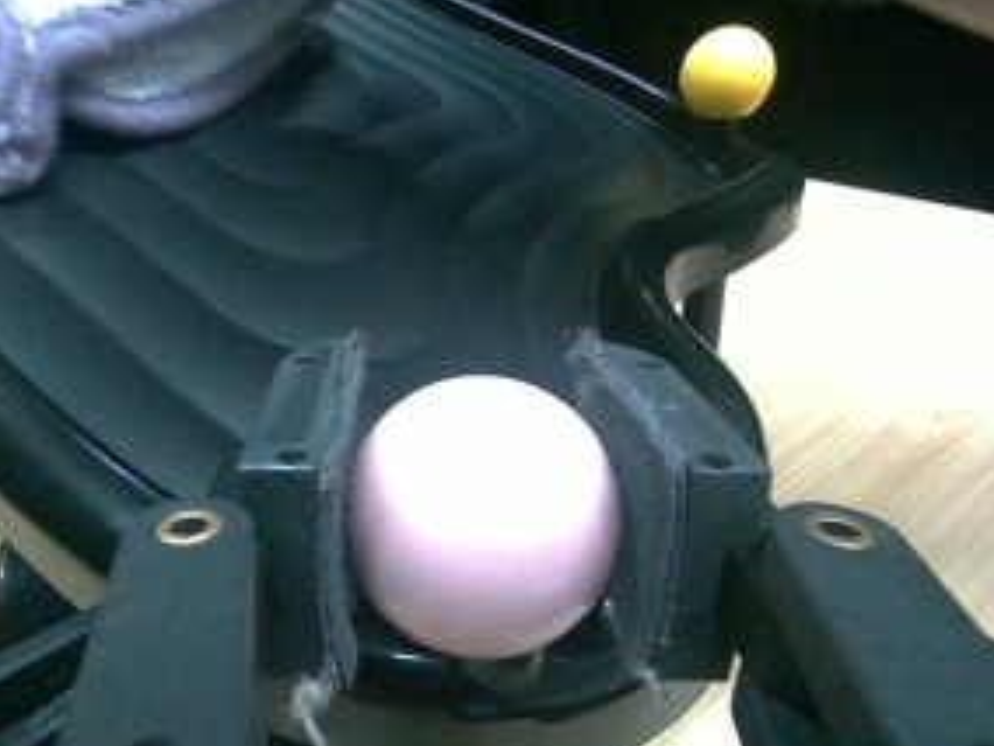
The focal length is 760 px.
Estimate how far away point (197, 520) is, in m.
0.075
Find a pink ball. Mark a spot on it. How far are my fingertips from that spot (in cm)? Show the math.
Where the fingertips would meet: at (464, 433), depth ≈ 11.4 cm
Pink ball: at (484, 506), depth ≈ 8.1 cm
Ahead = object depth − fingertip depth = 8.1 − 11.4 = -3.3 cm
Right of the fingertips ≈ 0.0 cm
Down from the fingertips ≈ 0.6 cm
Straight-line distance = √(ahead² + right² + down²) = √((-3.3)² + 0.0² + 0.6²) = 3.4 cm
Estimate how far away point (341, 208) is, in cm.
20.2
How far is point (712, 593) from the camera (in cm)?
7.7
